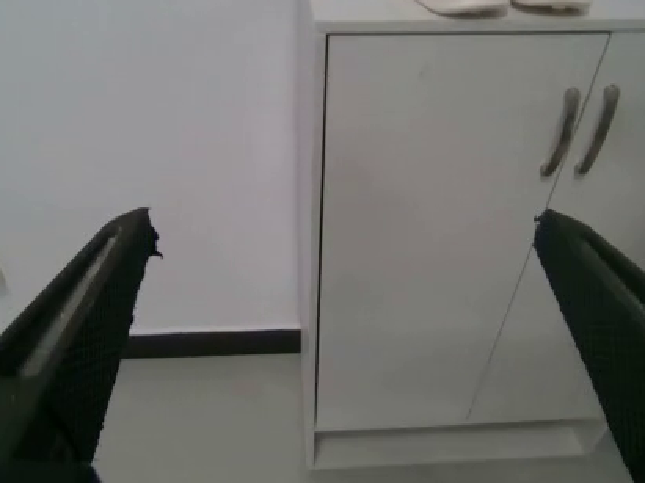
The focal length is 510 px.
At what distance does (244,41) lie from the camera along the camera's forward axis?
0.598 m

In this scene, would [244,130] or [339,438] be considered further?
[339,438]

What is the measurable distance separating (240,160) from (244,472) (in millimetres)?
477

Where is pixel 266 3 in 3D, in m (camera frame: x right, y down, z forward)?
(-0.065, -0.270, 0.576)

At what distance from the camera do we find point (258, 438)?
2.678 feet

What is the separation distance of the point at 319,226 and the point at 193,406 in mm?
522

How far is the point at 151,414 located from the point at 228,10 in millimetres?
631

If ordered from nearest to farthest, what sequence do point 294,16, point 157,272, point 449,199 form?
1. point 449,199
2. point 294,16
3. point 157,272

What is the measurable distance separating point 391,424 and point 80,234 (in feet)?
1.734

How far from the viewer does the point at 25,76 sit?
23.24 inches

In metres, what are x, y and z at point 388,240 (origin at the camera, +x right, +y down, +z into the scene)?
(0.062, -0.001, 0.493)

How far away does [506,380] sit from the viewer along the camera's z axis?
0.693 m

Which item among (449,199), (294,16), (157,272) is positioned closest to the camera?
(449,199)

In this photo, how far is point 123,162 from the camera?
67.0 cm

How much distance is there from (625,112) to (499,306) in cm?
24.0

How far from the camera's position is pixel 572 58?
40.2 centimetres

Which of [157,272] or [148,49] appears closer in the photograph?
[148,49]

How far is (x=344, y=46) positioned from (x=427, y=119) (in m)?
0.094

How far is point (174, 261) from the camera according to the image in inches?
30.65

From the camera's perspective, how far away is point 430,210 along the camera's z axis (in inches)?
18.74

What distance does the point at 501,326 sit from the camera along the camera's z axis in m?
0.605

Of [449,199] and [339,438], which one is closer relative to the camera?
[449,199]

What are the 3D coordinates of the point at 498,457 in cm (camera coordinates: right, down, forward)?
(28.6, 35.4, 83.5)
